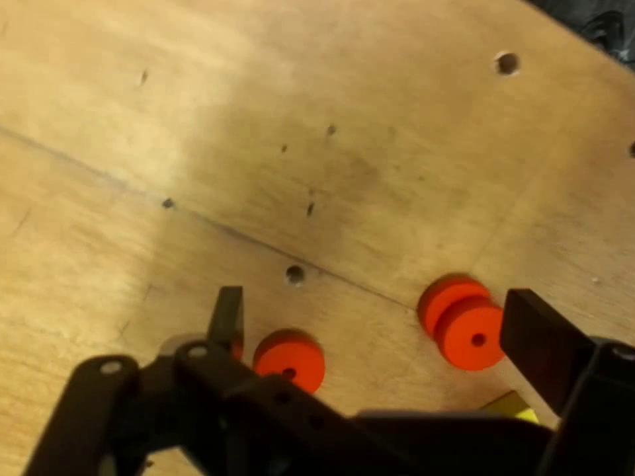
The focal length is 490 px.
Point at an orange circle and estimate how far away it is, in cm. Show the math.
Location: (289, 352)
Edges: (259, 346), (325, 369)
Size in pixels = √((325 - 259)² + (369 - 346)²) = 70 px
Real size ≈ 3.5 cm
Depth = focal length · real size / size in pixels = 490 · 3.5 / 70 = 24.5 cm
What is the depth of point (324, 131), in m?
0.212
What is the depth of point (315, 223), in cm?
22.6
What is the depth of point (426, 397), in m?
0.269
